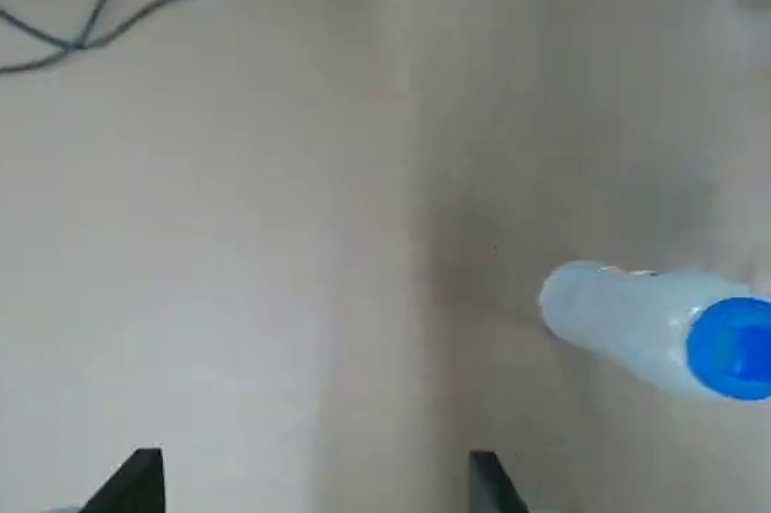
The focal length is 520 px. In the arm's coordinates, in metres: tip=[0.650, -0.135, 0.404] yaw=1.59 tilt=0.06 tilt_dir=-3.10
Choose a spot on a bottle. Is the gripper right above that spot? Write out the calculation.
Bottle: at (688, 331)
Where the gripper would land: (345, 311)
Offset right in the picture ≈ 0.220 m
Offset up in the picture ≈ 0.012 m, after correcting for the viewing angle (in raw pixels, the point is below the landing spot)
Picture right, in the arm's axes = (cos(yaw), sin(yaw)) = (cos(1.59), sin(1.59)) = (-0.019, 1.000)
Picture up, in the arm's axes = (-sin(yaw), cos(yaw)) = (-1.000, -0.019)
Move = offset right * picture right + offset up * picture up = 0.220 * (-0.019, 1.000) + 0.012 * (-1.000, -0.019) = (-0.016, 0.220) m
New position = tip + move = (0.650, -0.135) + (-0.016, 0.220) = (0.634, 0.085) m
Length of the move = sqrt((-0.016)^2 + 0.220^2) = 0.221 m
Lined up (within 0.02 m)? 0.221 >= 0.02, so no
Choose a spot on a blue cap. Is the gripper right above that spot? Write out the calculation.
Blue cap: at (727, 344)
Where the gripper would land: (345, 311)
Offset right in the picture ≈ 0.229 m
Offset up in the picture ≈ 0.007 m, after correcting for the viewing angle (in raw pixels, the point is below the landing spot)
Picture right, in the arm's axes = (cos(yaw), sin(yaw)) = (cos(1.59), sin(1.59)) = (-0.019, 1.000)
Picture up, in the arm's axes = (-sin(yaw), cos(yaw)) = (-1.000, -0.019)
Move = offset right * picture right + offset up * picture up = 0.229 * (-0.019, 1.000) + 0.007 * (-1.000, -0.019) = (-0.011, 0.229) m
New position = tip + move = (0.650, -0.135) + (-0.011, 0.229) = (0.639, 0.094) m
Length of the move = sqrt((-0.011)^2 + 0.229^2) = 0.229 m
Lined up (within 0.02 m)? 0.229 >= 0.02, so no
